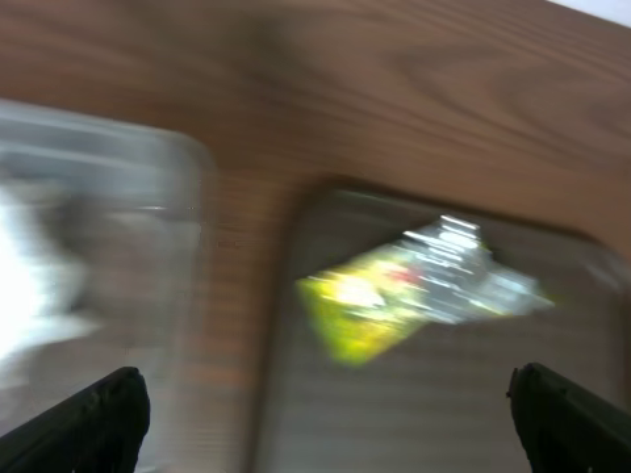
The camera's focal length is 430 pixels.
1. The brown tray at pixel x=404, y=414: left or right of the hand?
right
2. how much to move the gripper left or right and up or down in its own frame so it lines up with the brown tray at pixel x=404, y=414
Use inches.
right 2.1, then down 6.2
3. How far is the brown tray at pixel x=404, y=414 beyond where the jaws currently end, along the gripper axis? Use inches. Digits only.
5.2
